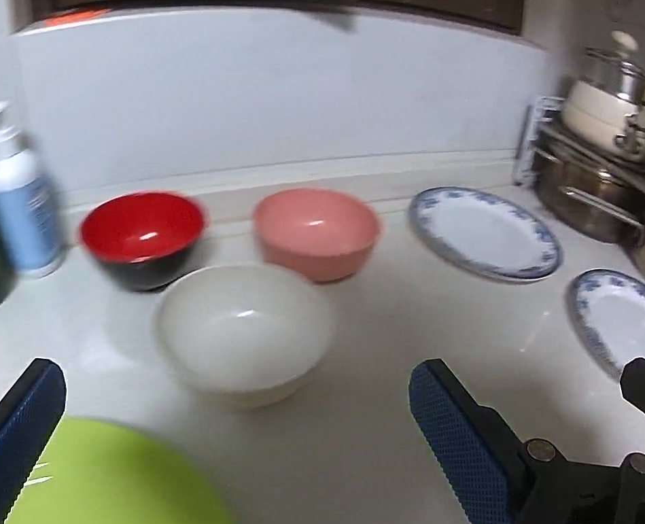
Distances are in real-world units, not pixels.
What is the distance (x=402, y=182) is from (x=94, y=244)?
383 mm

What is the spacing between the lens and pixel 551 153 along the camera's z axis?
21.76 inches

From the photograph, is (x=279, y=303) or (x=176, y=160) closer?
(x=279, y=303)

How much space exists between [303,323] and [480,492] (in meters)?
0.24

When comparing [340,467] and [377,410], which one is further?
[377,410]

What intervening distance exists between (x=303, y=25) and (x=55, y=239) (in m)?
0.33

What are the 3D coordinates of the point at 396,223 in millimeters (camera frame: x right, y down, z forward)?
(90, -45, 498)

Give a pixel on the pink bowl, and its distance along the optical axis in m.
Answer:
(315, 234), 0.427 m

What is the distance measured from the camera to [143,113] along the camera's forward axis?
36.2 cm

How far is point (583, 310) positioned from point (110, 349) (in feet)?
1.49

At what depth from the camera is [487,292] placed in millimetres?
410

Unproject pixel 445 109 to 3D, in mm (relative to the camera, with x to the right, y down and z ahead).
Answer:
(172, -199, 520)

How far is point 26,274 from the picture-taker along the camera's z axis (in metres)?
0.33

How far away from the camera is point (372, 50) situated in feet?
1.40

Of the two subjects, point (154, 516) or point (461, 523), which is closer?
point (154, 516)

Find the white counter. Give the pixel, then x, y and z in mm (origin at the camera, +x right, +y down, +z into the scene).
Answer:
(365, 461), at (33, 129, 250)

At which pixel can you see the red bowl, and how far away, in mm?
(144, 240), 374 mm

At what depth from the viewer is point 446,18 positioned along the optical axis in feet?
1.62

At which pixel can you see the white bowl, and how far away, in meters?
(246, 332), 0.320 meters

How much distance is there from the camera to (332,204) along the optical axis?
433 millimetres

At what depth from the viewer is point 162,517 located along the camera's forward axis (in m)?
0.19

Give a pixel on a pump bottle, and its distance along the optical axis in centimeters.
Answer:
(18,203), 28.9 centimeters
